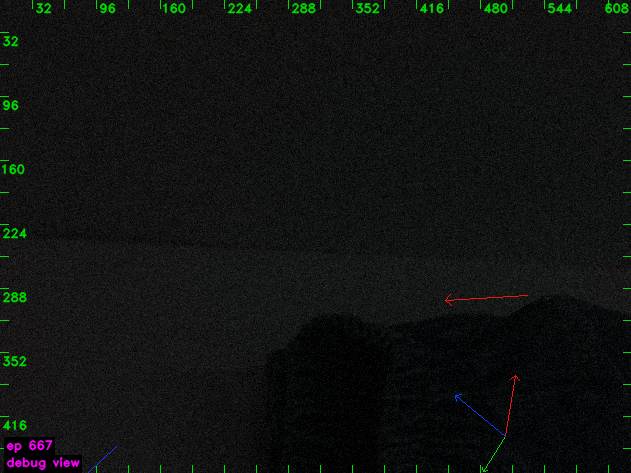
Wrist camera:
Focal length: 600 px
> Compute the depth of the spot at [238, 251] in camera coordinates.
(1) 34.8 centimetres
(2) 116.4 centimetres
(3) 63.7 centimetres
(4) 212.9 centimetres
1
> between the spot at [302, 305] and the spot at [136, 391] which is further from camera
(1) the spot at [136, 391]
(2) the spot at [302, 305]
2
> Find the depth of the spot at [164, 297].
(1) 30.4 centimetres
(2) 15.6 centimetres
1
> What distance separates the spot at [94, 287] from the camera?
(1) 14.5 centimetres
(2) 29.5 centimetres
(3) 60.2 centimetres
2
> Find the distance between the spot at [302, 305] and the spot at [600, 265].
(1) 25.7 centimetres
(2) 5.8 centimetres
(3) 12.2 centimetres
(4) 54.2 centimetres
1
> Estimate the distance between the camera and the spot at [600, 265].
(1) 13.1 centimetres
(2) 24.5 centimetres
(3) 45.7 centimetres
3
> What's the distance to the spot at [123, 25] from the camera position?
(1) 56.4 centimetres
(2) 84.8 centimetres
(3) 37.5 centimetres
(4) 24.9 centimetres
4
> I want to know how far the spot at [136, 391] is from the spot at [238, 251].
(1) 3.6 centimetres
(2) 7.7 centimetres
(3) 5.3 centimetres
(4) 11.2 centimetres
4
